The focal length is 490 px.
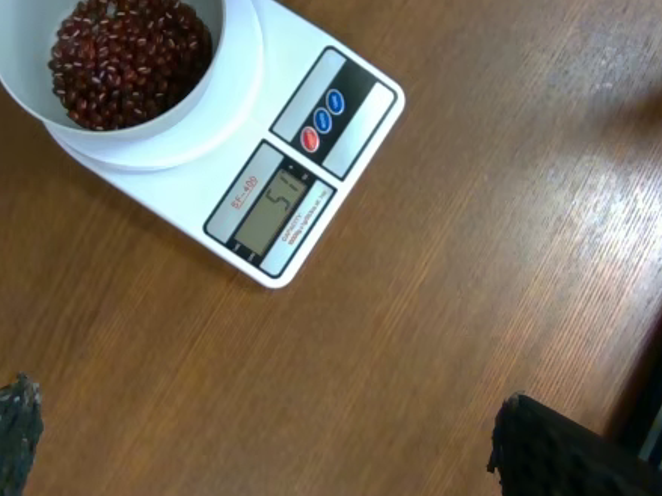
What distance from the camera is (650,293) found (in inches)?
13.34

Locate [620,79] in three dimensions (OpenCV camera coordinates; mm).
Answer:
(194, -115, 352)

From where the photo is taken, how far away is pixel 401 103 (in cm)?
31.8

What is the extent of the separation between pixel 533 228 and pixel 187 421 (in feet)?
0.83

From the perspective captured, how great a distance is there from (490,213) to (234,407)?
0.21 m

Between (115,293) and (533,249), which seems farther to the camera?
(533,249)

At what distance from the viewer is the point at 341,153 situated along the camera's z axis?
0.31 meters

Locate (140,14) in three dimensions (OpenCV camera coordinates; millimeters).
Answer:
(-110, -136, 271)

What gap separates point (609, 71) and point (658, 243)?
0.12 m

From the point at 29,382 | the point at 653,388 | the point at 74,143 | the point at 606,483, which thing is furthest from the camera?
the point at 653,388

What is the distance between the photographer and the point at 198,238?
28.7 centimetres

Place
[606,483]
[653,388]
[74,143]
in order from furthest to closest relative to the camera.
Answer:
1. [653,388]
2. [74,143]
3. [606,483]

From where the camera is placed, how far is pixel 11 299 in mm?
291

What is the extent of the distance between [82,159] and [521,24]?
30.4cm

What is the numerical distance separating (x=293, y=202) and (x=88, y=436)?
193 mm

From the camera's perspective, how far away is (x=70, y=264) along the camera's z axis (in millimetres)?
298

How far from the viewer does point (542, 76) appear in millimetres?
346

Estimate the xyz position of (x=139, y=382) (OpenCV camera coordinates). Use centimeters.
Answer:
(-12.0, 8.4, 29.5)

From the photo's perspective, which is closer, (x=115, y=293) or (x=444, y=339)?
(x=115, y=293)

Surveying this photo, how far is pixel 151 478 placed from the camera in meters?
0.29

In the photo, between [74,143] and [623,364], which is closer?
[74,143]

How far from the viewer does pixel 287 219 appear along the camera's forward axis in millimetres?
299

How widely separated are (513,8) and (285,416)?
31.4 centimetres
